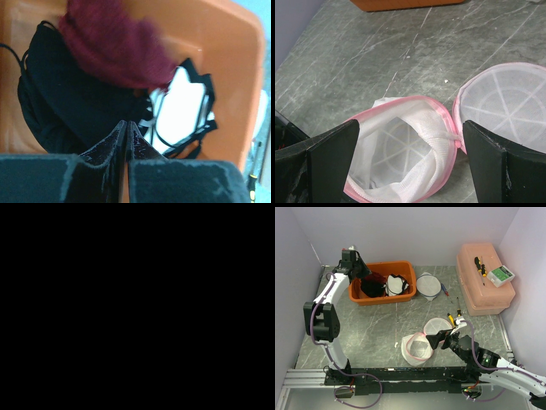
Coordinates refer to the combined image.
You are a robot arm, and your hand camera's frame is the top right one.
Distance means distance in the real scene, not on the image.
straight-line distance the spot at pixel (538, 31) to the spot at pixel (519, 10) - 59 mm
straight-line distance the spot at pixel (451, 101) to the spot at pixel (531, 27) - 181 mm
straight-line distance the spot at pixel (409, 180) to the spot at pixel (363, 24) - 452 mm
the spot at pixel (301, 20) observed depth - 688 mm
